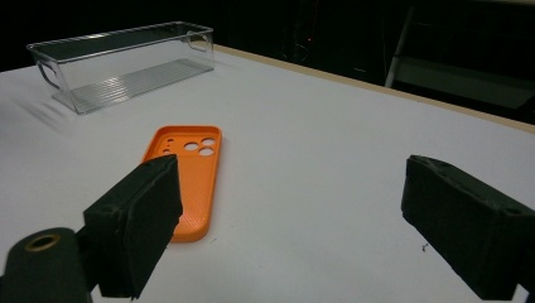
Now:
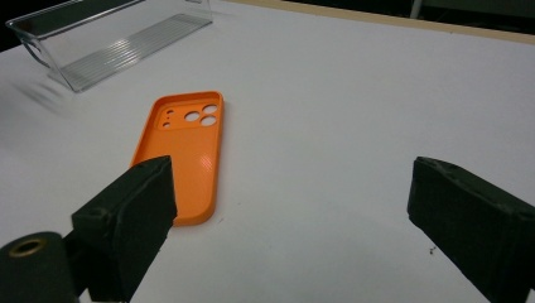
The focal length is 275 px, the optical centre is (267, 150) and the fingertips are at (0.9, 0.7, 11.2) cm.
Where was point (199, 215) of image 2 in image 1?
[195, 232]
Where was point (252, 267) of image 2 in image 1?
[243, 282]
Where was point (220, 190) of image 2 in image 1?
[214, 212]
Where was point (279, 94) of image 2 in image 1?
[272, 135]
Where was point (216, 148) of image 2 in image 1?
[212, 176]
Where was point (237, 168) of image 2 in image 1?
[232, 195]
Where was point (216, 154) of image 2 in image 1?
[213, 181]
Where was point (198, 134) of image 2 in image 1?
[196, 162]
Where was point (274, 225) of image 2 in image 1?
[264, 246]
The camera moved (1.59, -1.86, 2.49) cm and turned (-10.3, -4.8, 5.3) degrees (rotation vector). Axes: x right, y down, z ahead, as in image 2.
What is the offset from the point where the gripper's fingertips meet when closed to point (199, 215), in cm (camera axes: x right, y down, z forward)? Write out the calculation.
Same point in image 1: (195, 232)
Lens distortion: small
Corrected for the turn = (195, 232) rotated by (10.3, 4.8, -5.3) degrees = (227, 184)
Shift in y = 184 - 215 = -31 px
Pixels from centre = 184 - 150 = 34 px
Depth = (focal length * move down - pixels from centre * move ahead) / shift = (275 * (-1.86) - 34 * 2.49) / (-31) = (-511.5 - 84.66) / (-31) = -596.16 / (-31) = 19.2 cm
Right of the camera = (x - centre x) * depth / focal length = (199 - 267) * 19.2 / 275 = -4.7 cm
Down from the camera = (y - centre y) * depth / focal length = (215 - 150) * 19.2 / 275 = 4.5 cm
Offset = (right, down, depth) - fingertips = (-4.7, 4.5, 19.2) - (0.9, 0.7, 11.2) = (-5.6, 3.8, 8.0) cm
Would closing now pinch that exact spot? no
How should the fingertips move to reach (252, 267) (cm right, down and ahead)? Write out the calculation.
Same point in image 1: (243, 282)
Lens distortion: small
Corrected for the turn = (243, 282) rotated by (10.3, 4.8, -5.3) degrees = (276, 226)
Shift in y = 226 - 267 = -41 px
Pixels from centre = 226 - 150 = 76 px
Depth = (focal length * move down - pixels from centre * move ahead) / shift = (275 * (-1.86) - 76 * 2.49) / (-41) = (-511.5 - 189.24) / (-41) = -700.74 / (-41) = 17.1 cm
Right of the camera = (x - centre x) * depth / focal length = (252 - 267) * 17.1 / 275 = -0.9 cm
Down from the camera = (y - centre y) * depth / focal length = (267 - 150) * 17.1 / 275 = 7.3 cm
Offset = (right, down, depth) - fingertips = (-0.9, 7.3, 17.1) - (0.9, 0.7, 11.2) = (-1.8, 6.6, 5.9) cm
Would closing now pinch that exact spot? no
